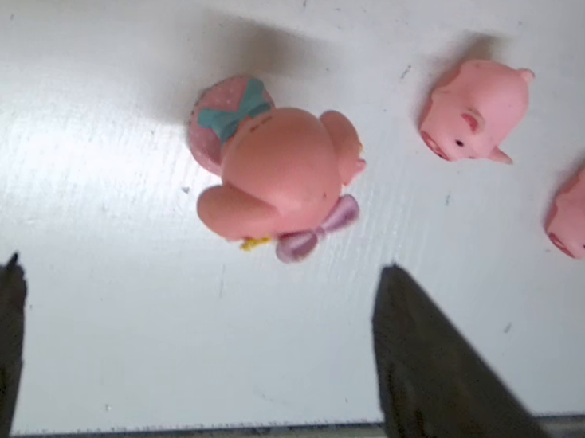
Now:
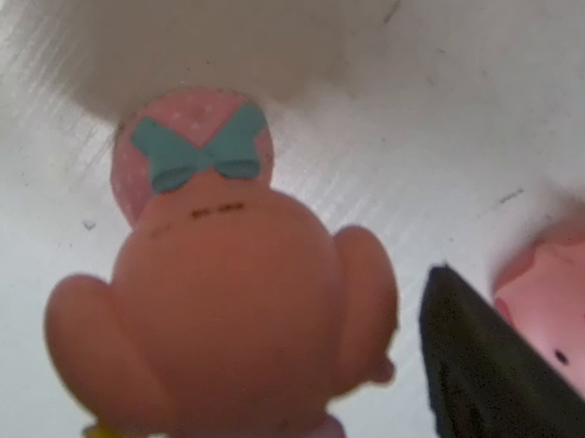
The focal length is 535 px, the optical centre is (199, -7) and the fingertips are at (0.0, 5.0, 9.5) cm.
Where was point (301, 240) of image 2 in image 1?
[301, 118]
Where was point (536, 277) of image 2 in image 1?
[435, 109]
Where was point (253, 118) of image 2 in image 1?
[256, 84]
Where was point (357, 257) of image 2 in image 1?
[334, 123]
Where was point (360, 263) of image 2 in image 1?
[337, 126]
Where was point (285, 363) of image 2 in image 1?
[316, 179]
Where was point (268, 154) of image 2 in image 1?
[271, 101]
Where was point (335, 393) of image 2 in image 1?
[344, 184]
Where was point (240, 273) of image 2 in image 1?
[281, 141]
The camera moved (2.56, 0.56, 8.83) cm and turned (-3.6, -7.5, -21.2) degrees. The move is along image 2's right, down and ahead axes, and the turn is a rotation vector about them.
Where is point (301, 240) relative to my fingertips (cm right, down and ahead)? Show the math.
In image 1: (301, 118)
Lens distortion: small
Corrected for the turn = (301, 118) rotated by (3.6, 7.5, 21.2) degrees = (325, 128)
Shift in y = 128 - 240 = -112 px
Pixels from centre = 128 - (-7) = 135 px
Depth = (focal length * move down - pixels from centre * move ahead) / shift = (535 * 0.56 - 135 * 8.83) / (-112) = (299.6 - 1192.05) / (-112) = -892.45 / (-112) = 8.0 cm
Right of the camera: about 1.5 cm
Down from the camera: about 3.4 cm
Offset = (right, down, depth) - fingertips = (1.5, 3.4, 8.0) - (0.0, 5.0, 9.5) = (1.5, -1.6, -1.5) cm
Between the fingers? no
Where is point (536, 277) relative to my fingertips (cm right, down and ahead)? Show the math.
In image 1: (435, 109)
Lens distortion: small
Corrected for the turn = (435, 109) rotated by (3.6, 7.5, 21.2) degrees = (461, 175)
Shift in y = 175 - 277 = -102 px
Pixels from centre = 175 - (-7) = 182 px
Depth = (focal length * move down - pixels from centre * move ahead) / shift = (535 * 0.56 - 182 * 8.83) / (-102) = (299.6 - 1607.06) / (-102) = -1307.46 / (-102) = 12.8 cm
Right of the camera: about 8.1 cm
Down from the camera: about 6.4 cm
Offset = (right, down, depth) - fingertips = (8.1, 6.4, 12.8) - (0.0, 5.0, 9.5) = (8.1, 1.4, 3.3) cm
Between the fingers? no
